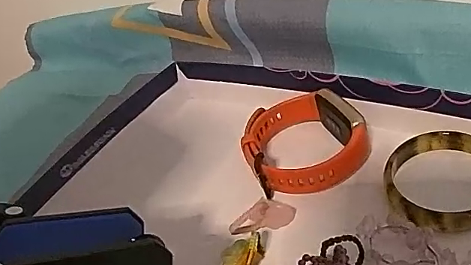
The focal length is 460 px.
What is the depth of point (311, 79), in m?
0.26
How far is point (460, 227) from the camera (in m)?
0.19
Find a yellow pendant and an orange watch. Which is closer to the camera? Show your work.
Yellow pendant: pixel (243, 254), depth ~ 20.0 cm
Orange watch: pixel (339, 115), depth ~ 23.8 cm
Compare the depths: 20.0 < 23.8
Closer: yellow pendant
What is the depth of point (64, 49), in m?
0.49
